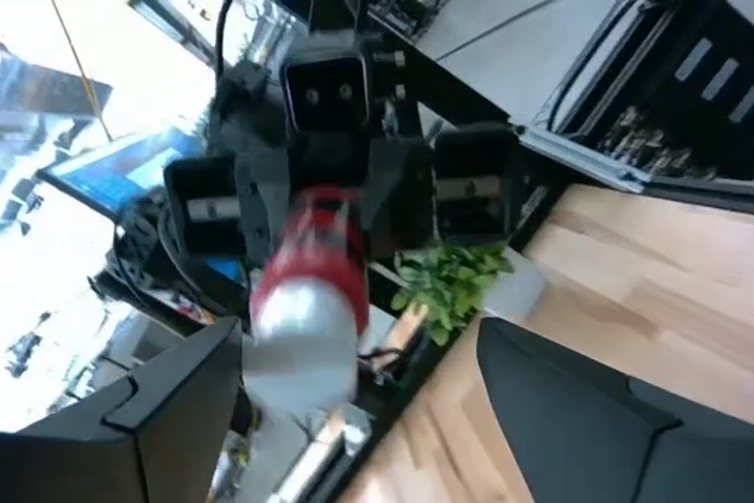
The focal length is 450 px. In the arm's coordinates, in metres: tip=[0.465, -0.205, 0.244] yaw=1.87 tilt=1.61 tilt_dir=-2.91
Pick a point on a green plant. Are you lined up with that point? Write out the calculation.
Green plant: pixel (448, 273)
Where the gripper would land, going straight down: (362, 334)
Error right in the image ≈ -0.011 m, after correcting for the viewing angle (in raw pixels, the point is right of the landing spot)
Error up in the image ≈ 0.311 m
Image right, in the arm's axes = (cos(yaw), sin(yaw)) = (cos(1.87), sin(1.87)) = (-0.295, 0.956)
Image up, in the arm's axes = (-sin(yaw), cos(yaw)) = (-0.956, -0.295)
Move = error right × image right + error up × image up = -0.011 × (-0.295, 0.956) + 0.311 × (-0.956, -0.295) = (-0.294, -0.102) m
New position = tip + move = (0.465, -0.205) + (-0.294, -0.102) = (0.171, -0.307) m
Length of the move = √((-0.294)² + (-0.102)²) = 0.311 m
Lined up (within 0.02 m)? 0.311 ≥ 0.02, so no
